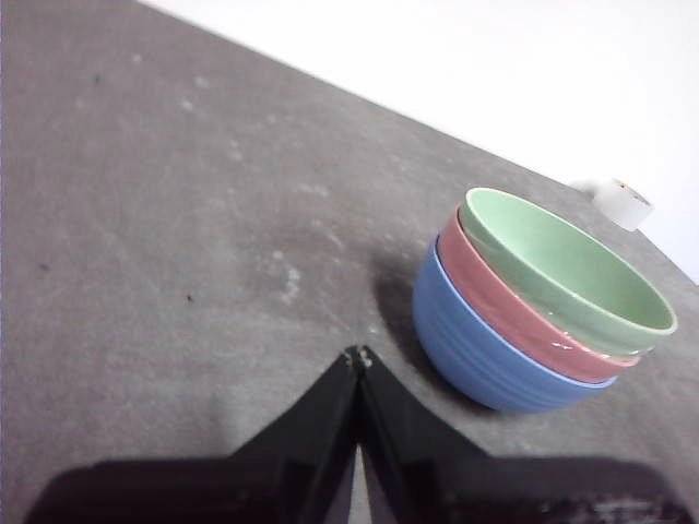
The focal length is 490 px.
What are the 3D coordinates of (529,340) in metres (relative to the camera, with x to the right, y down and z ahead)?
(0.094, 0.042, 0.272)

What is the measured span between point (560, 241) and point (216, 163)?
0.947ft

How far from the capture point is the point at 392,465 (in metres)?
0.080

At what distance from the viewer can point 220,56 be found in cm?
62.6

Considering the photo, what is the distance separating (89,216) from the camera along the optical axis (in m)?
0.300

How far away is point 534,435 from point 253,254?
0.236 meters

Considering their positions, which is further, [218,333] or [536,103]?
[536,103]

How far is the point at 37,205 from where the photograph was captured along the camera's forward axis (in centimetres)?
28.7

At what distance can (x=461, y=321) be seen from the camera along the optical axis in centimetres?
29.0

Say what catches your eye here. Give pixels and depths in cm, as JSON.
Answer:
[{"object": "green bowl", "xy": [563, 268], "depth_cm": 39.0}, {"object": "red bowl", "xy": [513, 317], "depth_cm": 27.0}]

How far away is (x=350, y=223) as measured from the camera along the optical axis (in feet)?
1.508

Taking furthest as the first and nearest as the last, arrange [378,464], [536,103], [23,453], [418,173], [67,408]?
[536,103], [418,173], [67,408], [23,453], [378,464]

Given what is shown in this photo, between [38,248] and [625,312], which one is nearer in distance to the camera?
[38,248]

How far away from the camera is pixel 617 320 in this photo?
0.253 m

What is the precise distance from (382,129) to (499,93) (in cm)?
27.5

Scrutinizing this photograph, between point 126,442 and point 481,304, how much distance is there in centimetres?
18.9

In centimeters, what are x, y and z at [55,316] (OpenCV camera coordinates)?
(-14.6, 2.6, 24.0)

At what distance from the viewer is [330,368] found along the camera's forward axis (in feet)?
0.381
